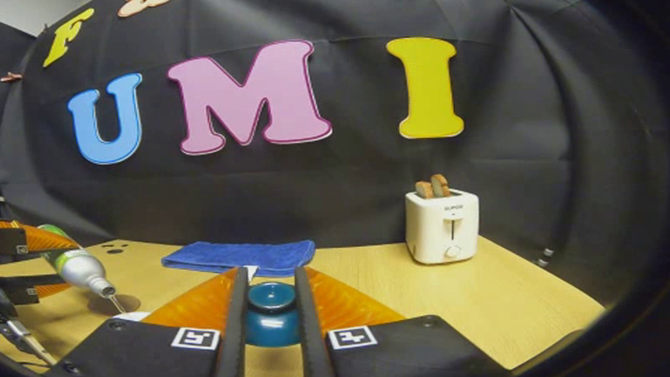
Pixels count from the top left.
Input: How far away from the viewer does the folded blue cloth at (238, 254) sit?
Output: 56.1 cm
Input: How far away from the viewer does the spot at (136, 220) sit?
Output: 58.9 cm
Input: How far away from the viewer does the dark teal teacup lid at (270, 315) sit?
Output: 10.7 cm
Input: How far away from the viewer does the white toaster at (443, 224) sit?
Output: 41.1 cm
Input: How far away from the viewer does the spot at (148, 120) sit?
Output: 49.5 cm
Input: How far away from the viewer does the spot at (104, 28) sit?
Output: 36.4 cm
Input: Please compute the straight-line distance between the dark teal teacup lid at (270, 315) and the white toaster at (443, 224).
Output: 37.8 cm
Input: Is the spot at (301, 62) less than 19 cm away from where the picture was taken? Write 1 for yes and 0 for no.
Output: 0
